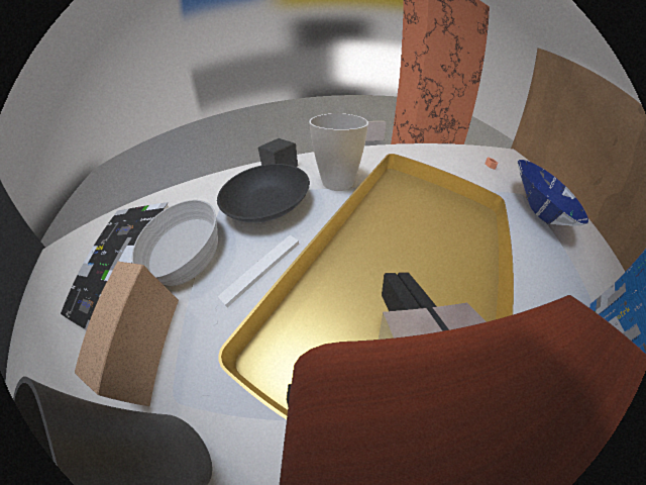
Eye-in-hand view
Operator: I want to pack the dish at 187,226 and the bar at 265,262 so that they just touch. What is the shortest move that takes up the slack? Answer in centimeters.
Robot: 3.6 cm
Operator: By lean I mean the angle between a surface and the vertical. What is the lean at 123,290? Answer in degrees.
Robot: 89 degrees
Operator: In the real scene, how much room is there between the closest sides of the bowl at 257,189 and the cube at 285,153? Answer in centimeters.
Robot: 0.7 cm
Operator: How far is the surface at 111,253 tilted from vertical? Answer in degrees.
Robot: 90 degrees
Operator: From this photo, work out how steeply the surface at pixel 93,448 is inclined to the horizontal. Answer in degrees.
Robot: 90 degrees
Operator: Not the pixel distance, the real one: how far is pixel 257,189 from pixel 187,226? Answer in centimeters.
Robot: 10.0 cm
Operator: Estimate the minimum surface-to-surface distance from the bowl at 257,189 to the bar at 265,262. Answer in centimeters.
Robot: 2.1 cm
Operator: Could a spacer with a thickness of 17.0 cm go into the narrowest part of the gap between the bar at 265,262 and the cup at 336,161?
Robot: no
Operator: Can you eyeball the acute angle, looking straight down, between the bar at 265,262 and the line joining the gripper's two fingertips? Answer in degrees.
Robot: 50 degrees
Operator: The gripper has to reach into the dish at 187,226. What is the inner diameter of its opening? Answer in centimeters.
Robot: 10.3 cm
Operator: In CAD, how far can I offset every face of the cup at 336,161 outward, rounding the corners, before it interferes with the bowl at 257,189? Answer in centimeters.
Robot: 1.7 cm
